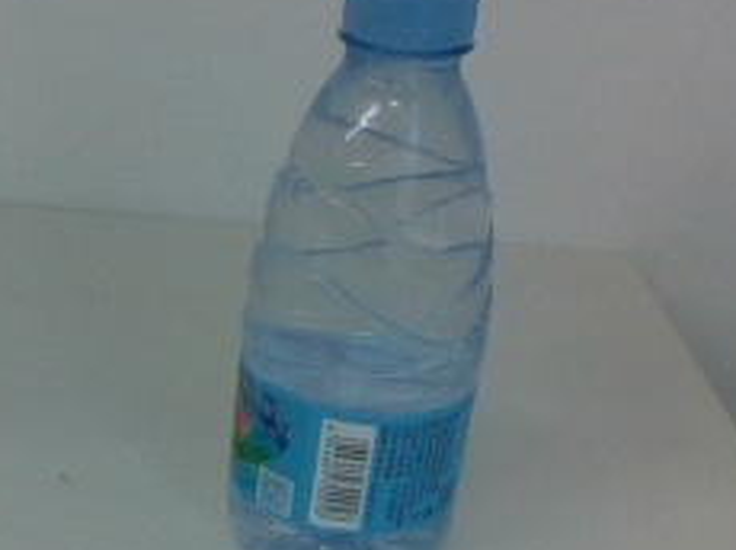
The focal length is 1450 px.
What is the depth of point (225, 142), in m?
0.63
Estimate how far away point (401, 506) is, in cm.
39.9
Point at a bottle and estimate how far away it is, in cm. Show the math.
Pixel: (369, 302)
Edges: (255, 260), (489, 293)
Apparent span = sqrt((489 - 255)^2 + (293 - 260)^2) = 236 px
True span ≈ 6.2 cm
Depth = focal length * true span / apparent span = 1450 * 6.2 / 236 = 38.1 cm
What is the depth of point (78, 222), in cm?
62.8
